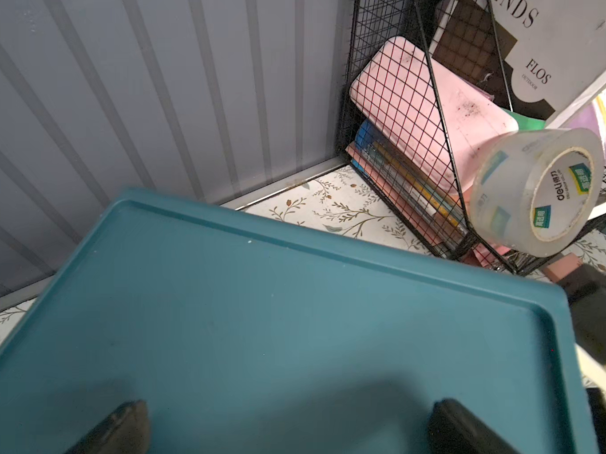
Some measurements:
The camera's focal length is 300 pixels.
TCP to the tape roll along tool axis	0.18 meters
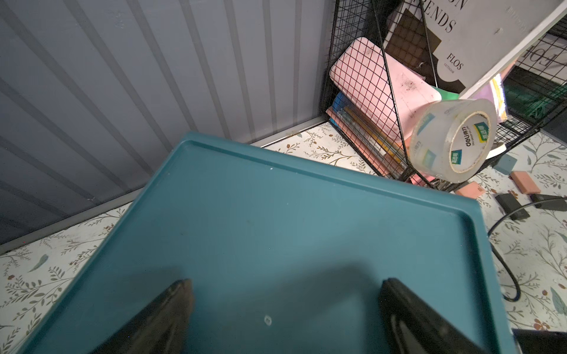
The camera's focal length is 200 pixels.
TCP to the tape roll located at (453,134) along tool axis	0.19 meters
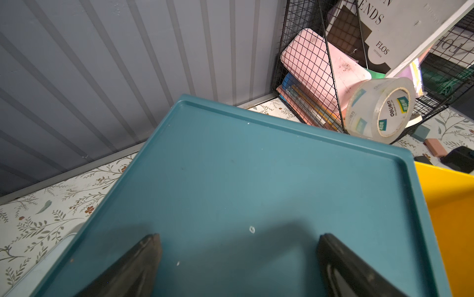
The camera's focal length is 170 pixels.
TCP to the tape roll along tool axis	0.21 meters
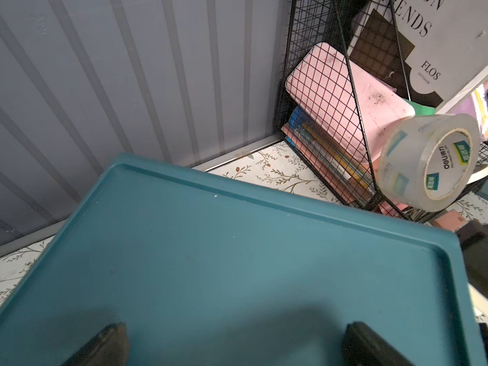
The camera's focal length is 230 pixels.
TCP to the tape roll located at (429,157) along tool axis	0.19 meters
